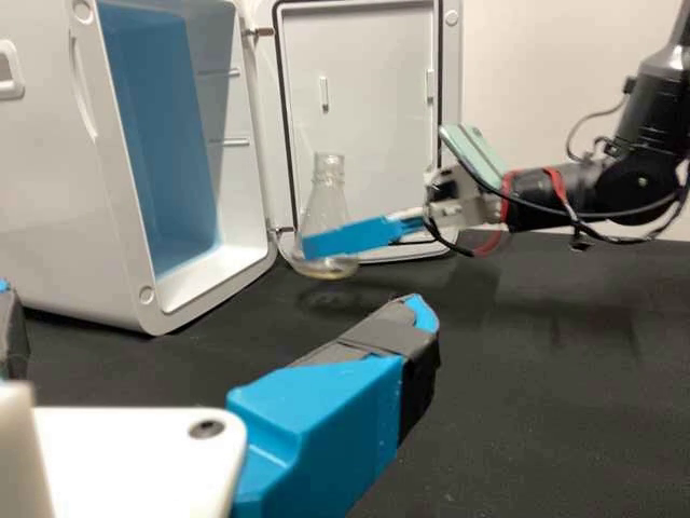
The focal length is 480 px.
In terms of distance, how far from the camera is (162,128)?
0.669 meters

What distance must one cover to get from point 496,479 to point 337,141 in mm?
473

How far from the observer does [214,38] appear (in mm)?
620

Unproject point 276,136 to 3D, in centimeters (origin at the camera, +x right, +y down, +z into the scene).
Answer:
(-8.9, -16.8, 65.3)

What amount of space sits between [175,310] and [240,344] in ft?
0.298

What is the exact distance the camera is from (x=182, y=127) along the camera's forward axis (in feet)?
2.195

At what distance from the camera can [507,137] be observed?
783 millimetres

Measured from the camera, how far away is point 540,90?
747 millimetres

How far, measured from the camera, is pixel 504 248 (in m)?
0.740

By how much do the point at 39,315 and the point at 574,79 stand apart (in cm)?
80.3

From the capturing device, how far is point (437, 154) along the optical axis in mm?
672

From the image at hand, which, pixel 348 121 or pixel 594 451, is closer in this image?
pixel 594 451

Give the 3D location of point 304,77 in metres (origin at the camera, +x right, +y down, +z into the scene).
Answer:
(-0.050, -0.239, 0.632)

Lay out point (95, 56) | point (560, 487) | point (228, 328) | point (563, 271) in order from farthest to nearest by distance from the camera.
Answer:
point (563, 271) > point (228, 328) > point (95, 56) > point (560, 487)

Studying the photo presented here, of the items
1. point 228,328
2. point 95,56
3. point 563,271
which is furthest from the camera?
point 563,271

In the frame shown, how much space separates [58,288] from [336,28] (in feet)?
1.478

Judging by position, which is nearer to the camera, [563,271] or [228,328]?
[228,328]

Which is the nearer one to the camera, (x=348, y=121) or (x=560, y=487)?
(x=560, y=487)

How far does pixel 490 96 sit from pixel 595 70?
0.148 m

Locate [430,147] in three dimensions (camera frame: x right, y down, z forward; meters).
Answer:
(0.122, -0.157, 0.669)

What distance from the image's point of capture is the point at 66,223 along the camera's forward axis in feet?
1.613

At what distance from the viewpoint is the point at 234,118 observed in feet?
2.125

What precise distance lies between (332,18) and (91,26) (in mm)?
298
